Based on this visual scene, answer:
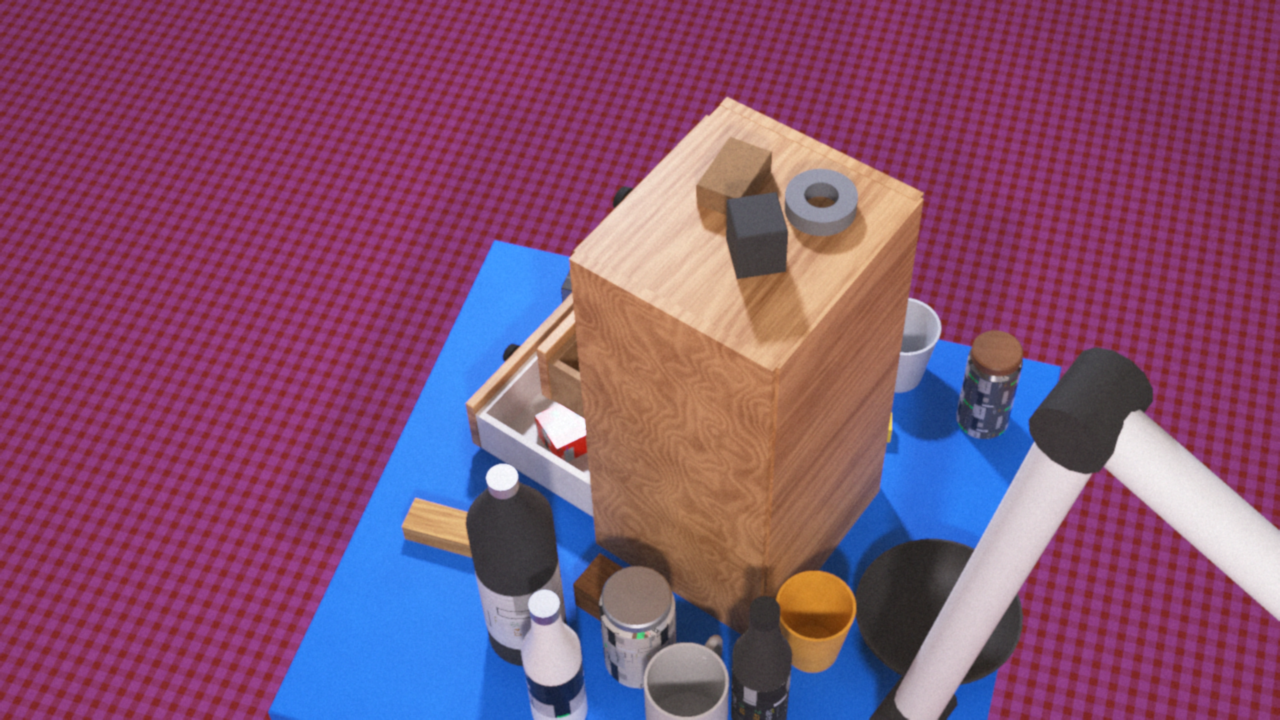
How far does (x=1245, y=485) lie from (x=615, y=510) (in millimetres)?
1532

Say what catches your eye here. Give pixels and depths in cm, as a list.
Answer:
- block (756, 235): 151.4 cm
- box (733, 174): 159.9 cm

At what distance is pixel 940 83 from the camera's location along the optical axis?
359.3 cm

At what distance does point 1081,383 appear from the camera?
45.11 inches

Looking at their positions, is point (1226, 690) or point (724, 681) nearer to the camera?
point (724, 681)

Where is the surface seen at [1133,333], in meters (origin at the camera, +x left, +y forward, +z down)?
(-0.912, 3.184, -0.049)

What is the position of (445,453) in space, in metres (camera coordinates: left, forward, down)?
(0.233, 2.061, 0.112)

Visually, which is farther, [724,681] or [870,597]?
[870,597]

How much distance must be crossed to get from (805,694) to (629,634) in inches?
8.75

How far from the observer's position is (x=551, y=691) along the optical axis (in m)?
1.757

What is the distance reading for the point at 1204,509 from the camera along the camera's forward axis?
1.131m

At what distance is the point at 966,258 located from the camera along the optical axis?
10.840 ft

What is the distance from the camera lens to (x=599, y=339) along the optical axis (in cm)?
164.6

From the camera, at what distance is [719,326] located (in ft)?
5.007

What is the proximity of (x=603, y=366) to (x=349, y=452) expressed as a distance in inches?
58.48

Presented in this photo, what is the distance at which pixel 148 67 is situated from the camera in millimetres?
3692

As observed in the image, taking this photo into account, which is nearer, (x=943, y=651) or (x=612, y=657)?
(x=943, y=651)

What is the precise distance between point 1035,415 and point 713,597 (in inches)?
30.85
